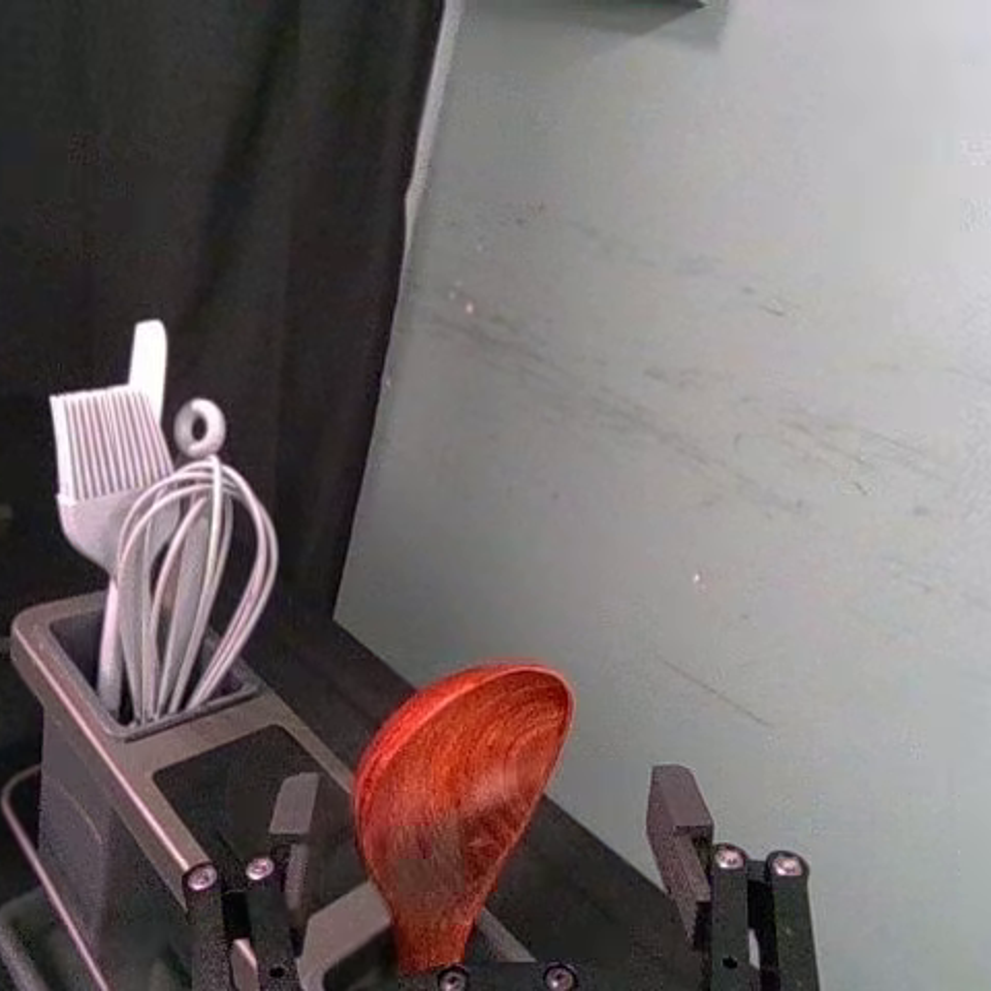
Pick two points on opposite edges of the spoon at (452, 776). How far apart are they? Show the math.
Physical size ~ 6.3 cm
Edges: (388, 903), (510, 664)
Size in pixels = sqrt((510 - 388)**2 + (903 - 664)**2) = 268 px
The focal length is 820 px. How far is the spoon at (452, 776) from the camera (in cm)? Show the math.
Distance = focal length * physical size / size in pixels = 820 * 6.3 / 268 = 19.3 cm
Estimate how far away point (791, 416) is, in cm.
64.8
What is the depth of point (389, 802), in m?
0.19
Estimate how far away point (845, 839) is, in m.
0.68
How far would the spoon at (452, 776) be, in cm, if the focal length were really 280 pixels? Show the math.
Distance = focal length * physical size / size in pixels = 280 * 6.3 / 268 = 6.6 cm
